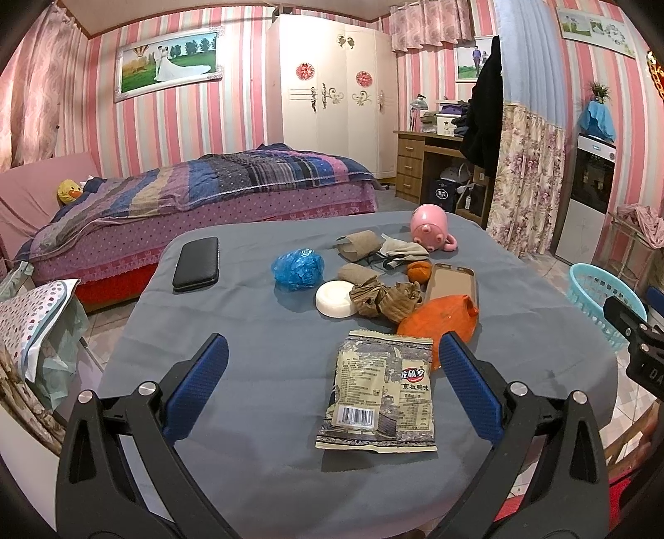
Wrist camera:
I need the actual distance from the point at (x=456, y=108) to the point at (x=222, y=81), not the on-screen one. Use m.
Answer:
2.604
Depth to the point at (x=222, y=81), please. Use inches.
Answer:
88.1
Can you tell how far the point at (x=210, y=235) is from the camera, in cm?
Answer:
51.8
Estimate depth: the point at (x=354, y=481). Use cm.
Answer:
14.4
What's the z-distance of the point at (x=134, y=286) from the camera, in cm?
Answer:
101.6
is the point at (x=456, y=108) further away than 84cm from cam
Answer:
yep
